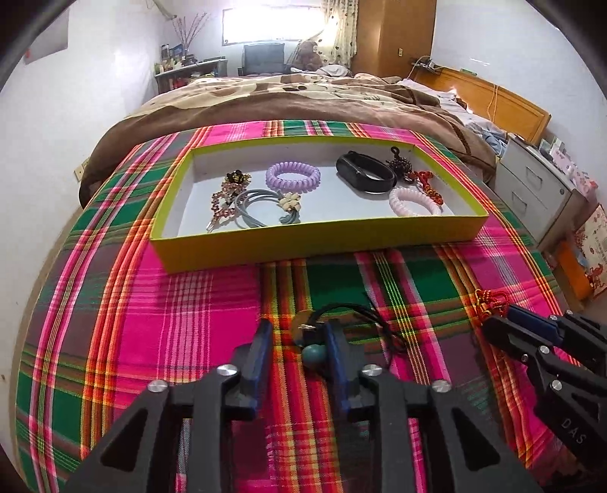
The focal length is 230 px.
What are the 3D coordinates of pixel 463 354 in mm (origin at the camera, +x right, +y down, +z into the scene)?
(107, 59, 117)

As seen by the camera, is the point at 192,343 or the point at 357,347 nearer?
the point at 357,347

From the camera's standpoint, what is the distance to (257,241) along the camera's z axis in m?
0.139

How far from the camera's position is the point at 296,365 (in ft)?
0.380

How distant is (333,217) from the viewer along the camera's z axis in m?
0.189

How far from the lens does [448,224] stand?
159 mm

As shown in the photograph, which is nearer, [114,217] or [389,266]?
[389,266]

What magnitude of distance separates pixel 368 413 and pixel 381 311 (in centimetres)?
8.1

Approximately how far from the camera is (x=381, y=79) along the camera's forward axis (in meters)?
1.145

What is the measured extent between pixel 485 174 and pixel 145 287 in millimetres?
1188

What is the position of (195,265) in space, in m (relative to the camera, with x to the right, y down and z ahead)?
(-0.071, 0.000, 0.146)

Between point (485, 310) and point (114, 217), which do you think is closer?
point (485, 310)

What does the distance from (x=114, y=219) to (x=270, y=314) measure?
203 millimetres

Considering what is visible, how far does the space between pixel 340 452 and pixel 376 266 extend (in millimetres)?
123

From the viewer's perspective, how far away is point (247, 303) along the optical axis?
0.138 meters

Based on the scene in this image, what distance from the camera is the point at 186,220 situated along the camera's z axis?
18.4cm

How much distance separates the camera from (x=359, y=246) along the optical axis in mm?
161

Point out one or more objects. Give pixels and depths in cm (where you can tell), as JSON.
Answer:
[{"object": "purple coil band", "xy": [293, 175]}, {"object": "teal bead", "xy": [313, 355], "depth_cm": 11.0}, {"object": "pink coil band", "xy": [415, 197]}, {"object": "brown blanket", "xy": [304, 99], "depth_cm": 71.3}, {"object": "yellow tray", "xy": [304, 248], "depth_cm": 15.2}, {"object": "black wristband", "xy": [366, 173]}]
